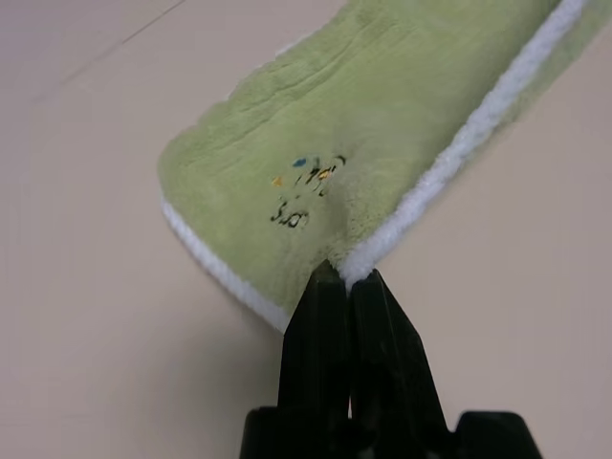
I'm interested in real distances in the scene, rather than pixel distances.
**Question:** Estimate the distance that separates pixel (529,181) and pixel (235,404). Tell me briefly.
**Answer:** Straight line: 21.3 cm.

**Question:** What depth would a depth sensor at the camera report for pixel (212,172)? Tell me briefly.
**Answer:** Somewhere near 21.9 cm.

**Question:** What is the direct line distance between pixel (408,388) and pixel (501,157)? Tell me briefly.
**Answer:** About 21.1 cm apart.

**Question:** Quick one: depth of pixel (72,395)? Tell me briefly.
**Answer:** Roughly 20.9 cm.

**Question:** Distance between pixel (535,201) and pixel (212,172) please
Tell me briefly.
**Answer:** About 19.1 cm apart.

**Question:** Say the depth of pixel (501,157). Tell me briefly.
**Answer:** It's 23.6 cm away.

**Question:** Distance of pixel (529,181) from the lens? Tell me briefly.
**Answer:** About 22.6 cm from the camera.

